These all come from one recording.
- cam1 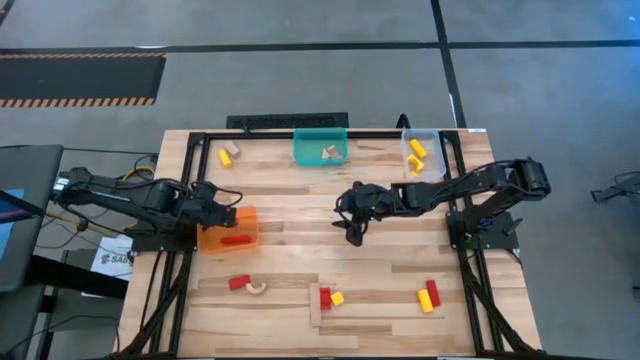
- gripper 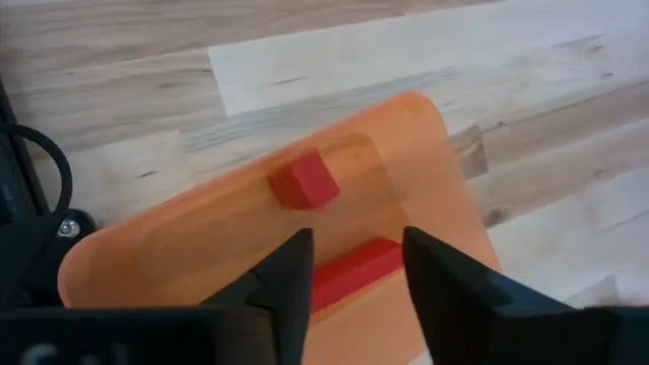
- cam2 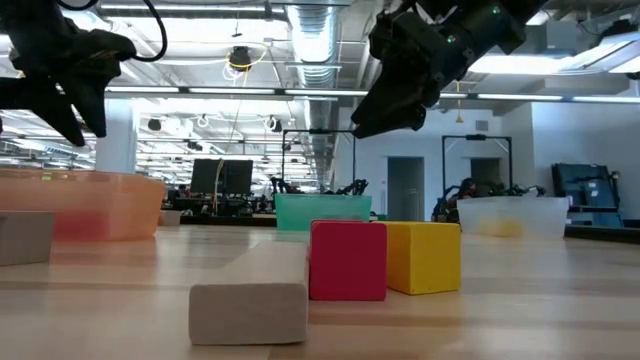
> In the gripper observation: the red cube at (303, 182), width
30 millimeters
